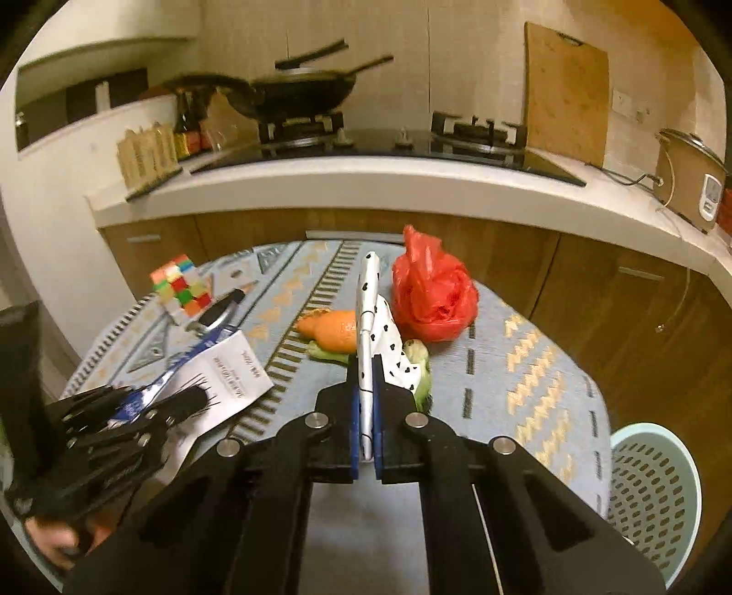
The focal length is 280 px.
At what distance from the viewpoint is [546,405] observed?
0.589 ft

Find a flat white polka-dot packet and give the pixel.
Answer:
(369, 293)

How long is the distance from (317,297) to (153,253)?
45.9 cm

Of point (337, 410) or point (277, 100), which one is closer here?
point (337, 410)

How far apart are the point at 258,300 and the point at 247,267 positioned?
7.9 cm

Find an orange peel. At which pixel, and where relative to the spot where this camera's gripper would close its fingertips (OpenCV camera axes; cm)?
(333, 327), offset (-2.6, -1.3, 9.3)

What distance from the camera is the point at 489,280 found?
395mm

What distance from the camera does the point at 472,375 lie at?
0.210 m

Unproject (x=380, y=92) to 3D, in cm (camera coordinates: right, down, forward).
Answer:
(4.9, -62.7, 69.6)

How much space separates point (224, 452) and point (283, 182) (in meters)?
0.350

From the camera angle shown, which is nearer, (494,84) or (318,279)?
(318,279)

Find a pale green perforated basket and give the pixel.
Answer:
[654,499]

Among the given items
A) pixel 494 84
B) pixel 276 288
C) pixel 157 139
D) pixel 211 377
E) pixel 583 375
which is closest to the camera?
pixel 211 377

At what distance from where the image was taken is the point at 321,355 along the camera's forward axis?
229mm

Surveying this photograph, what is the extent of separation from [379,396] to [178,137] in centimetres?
91.6

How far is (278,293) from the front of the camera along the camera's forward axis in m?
0.313

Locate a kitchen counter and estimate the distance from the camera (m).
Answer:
(366, 182), 0.327 m

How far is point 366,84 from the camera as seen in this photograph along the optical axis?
0.687 metres

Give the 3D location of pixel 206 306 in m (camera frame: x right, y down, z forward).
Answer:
(-0.191, 0.011, 0.302)

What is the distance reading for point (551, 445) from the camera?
15.4 cm

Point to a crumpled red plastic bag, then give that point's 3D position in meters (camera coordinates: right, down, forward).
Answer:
(433, 298), at (0.047, 0.000, 0.191)

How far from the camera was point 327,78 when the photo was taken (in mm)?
425
